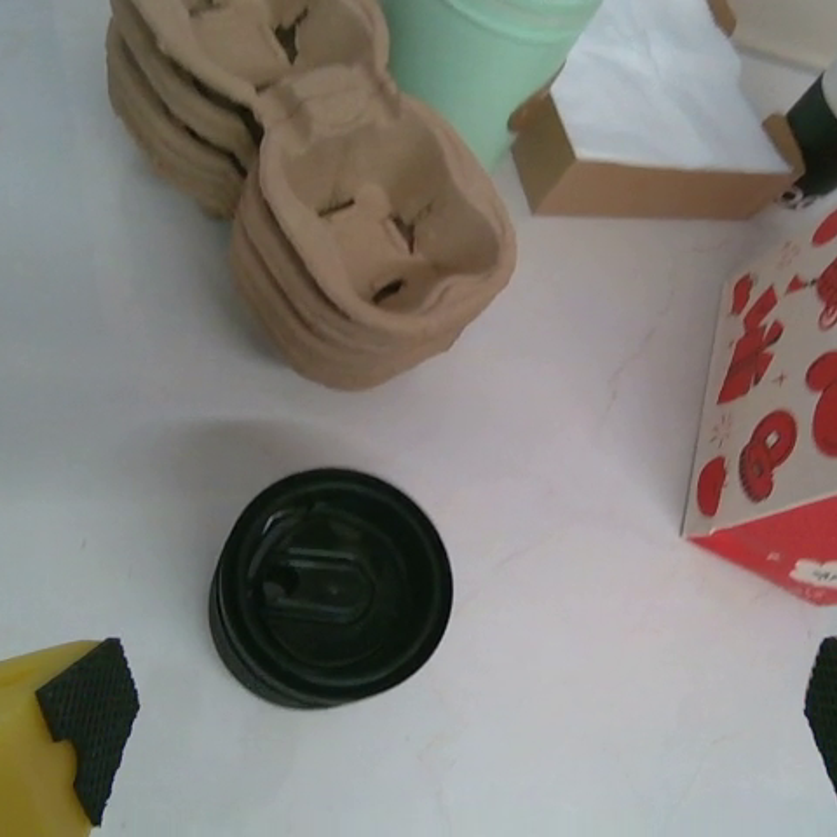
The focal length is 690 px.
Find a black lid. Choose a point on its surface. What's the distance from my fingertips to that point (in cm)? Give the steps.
Where the fingertips would meet: pixel (465, 672), depth ≈ 9.4 cm
Black lid: pixel (332, 597), depth ≈ 28.0 cm
Ahead = object depth − fingertip depth = 28.0 − 9.4 = 18.6 cm
Right of the fingertips ≈ -5.2 cm
Down from the fingertips ≈ 3.9 cm
Distance = √(ahead² + right² + down²) = √(18.6² + (-5.2)² + 3.9²) = 19.7 cm
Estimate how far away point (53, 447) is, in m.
0.303
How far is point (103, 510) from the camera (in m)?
0.301
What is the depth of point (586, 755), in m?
0.342
